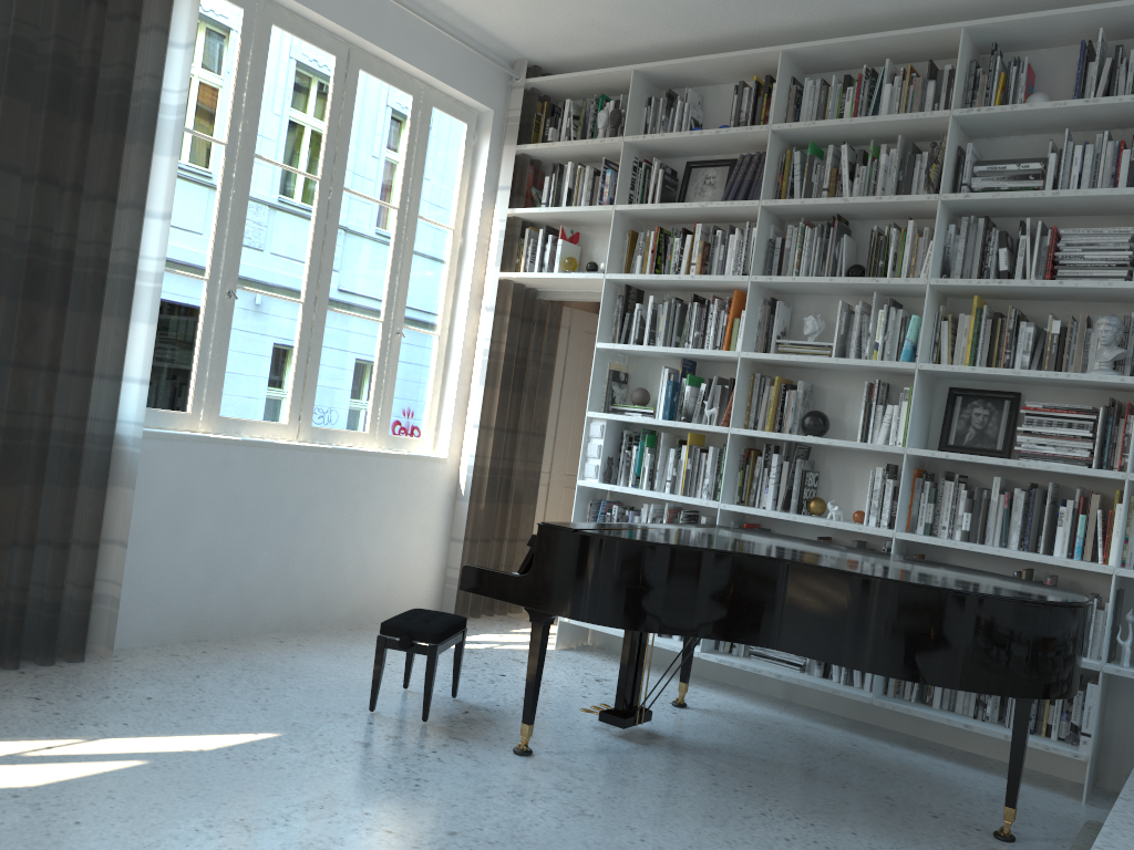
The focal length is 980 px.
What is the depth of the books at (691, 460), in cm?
503.9
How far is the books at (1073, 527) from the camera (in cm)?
402.1
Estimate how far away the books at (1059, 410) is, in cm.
407.9
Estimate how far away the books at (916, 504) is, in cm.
440.0
